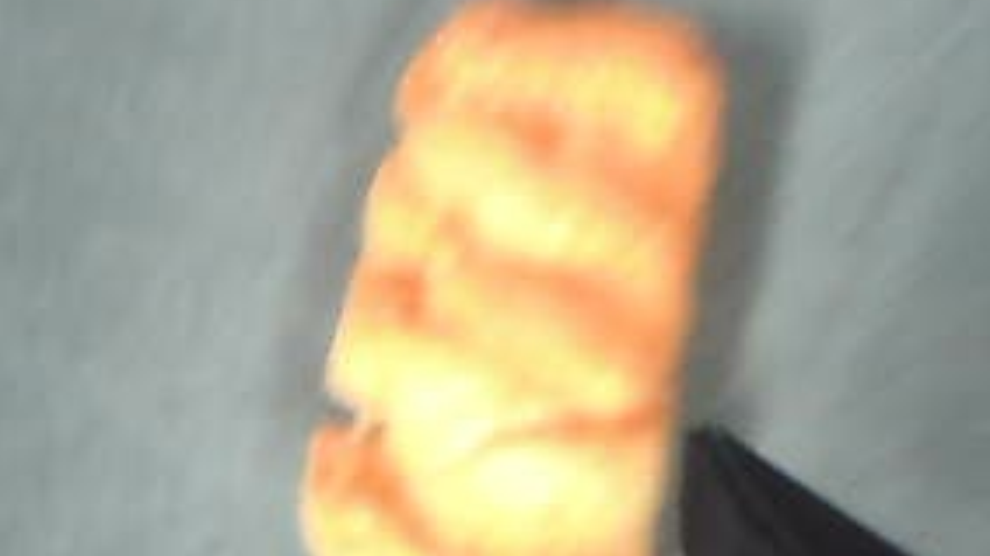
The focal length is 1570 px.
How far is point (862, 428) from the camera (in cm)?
26.9
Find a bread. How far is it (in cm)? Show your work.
Position in the image: (522, 316)
Endpoints: (348, 296), (685, 342)
Span in pixels = sqrt((685 - 348)**2 + (342 - 296)**2) = 340 px
Real span ~ 5.6 cm
Distance from the camera = focal length * real span / span in pixels = 1570 * 5.6 / 340 = 25.9 cm
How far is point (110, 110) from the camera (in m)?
0.332
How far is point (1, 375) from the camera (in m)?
0.321
